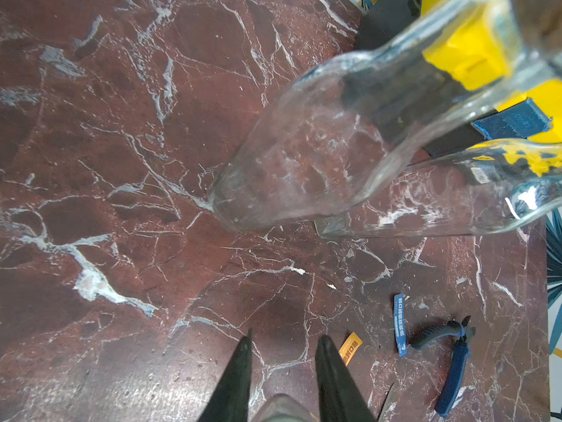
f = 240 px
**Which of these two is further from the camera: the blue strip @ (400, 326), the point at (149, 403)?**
The blue strip @ (400, 326).

